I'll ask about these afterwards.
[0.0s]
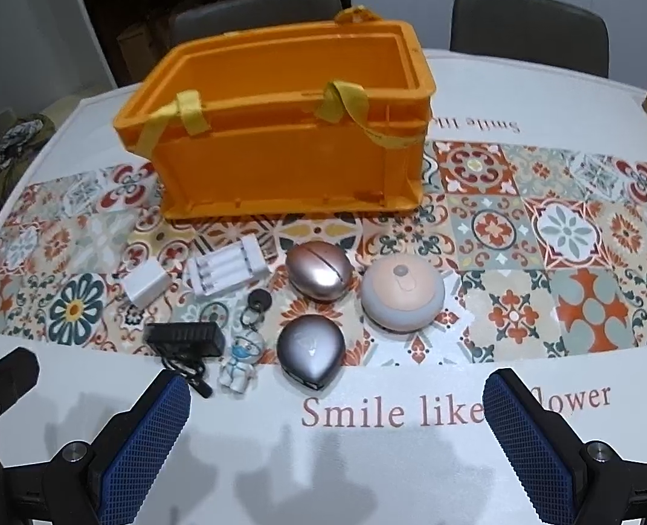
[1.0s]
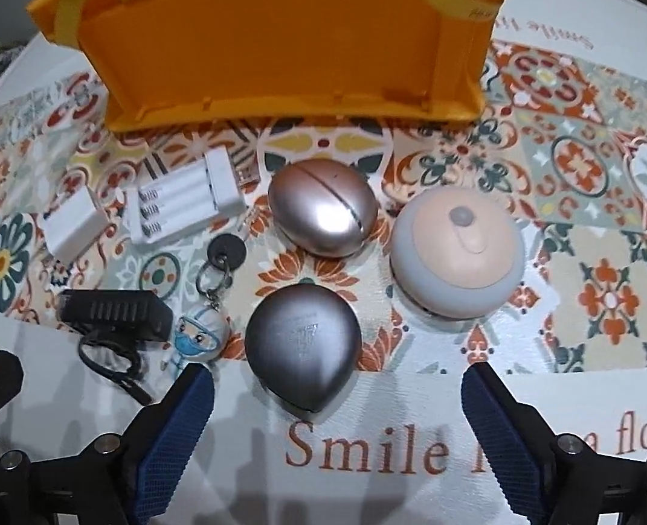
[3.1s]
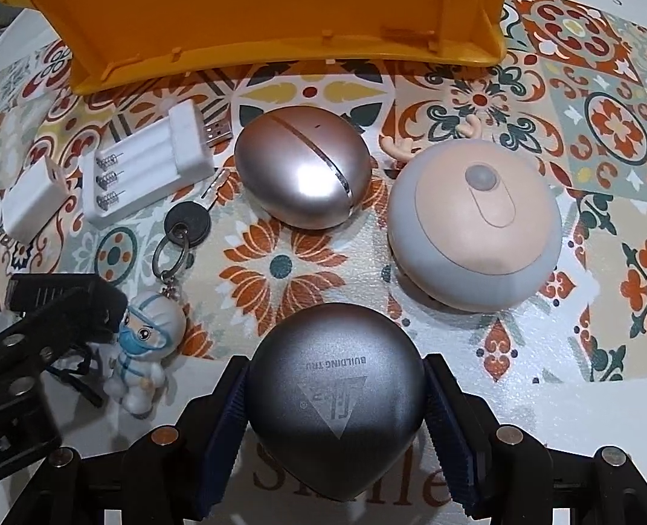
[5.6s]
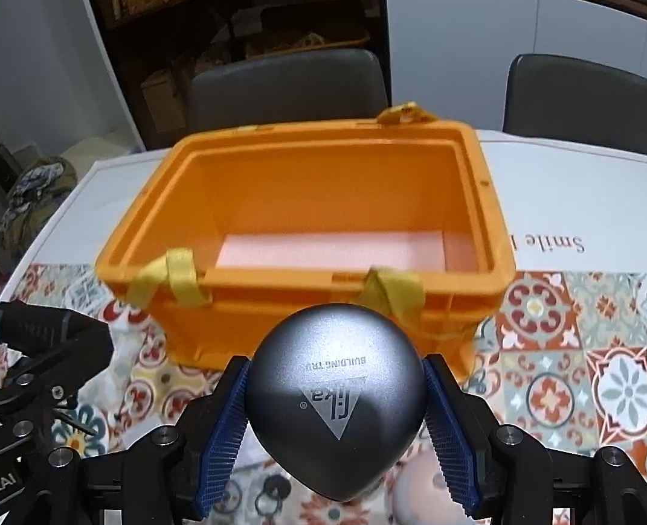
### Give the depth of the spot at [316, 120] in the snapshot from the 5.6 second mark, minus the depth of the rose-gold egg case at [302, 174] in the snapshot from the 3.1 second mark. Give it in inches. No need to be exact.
20 inches

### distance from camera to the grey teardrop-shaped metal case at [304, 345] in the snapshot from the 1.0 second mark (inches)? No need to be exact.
6 inches

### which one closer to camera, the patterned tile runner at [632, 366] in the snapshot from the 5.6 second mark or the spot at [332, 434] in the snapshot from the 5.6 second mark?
the spot at [332, 434] in the snapshot from the 5.6 second mark

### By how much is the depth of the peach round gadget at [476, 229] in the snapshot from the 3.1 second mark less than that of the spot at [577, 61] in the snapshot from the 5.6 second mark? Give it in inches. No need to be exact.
14 inches

